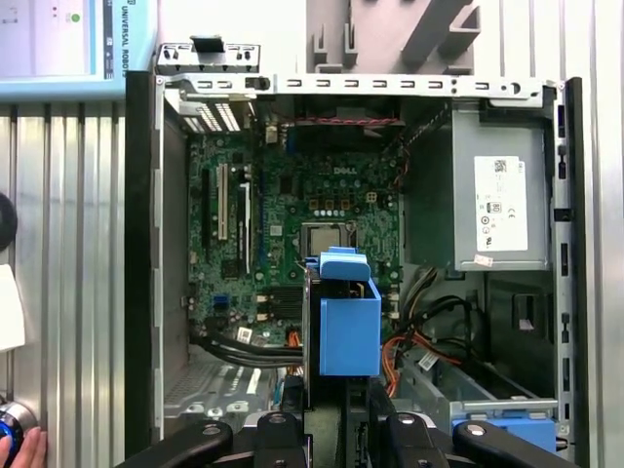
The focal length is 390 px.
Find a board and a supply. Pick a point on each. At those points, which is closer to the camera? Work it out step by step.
Board: pixel (293, 215), depth ~ 44.9 cm
Supply: pixel (497, 195), depth ~ 31.5 cm
Compare the depths: 31.5 < 44.9
Closer: supply
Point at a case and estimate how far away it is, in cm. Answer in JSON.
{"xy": [141, 245], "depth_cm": 28.7}
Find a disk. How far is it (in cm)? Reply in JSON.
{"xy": [346, 327], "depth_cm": 12.1}
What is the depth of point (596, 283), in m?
0.478
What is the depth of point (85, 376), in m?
0.452
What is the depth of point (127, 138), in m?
0.288
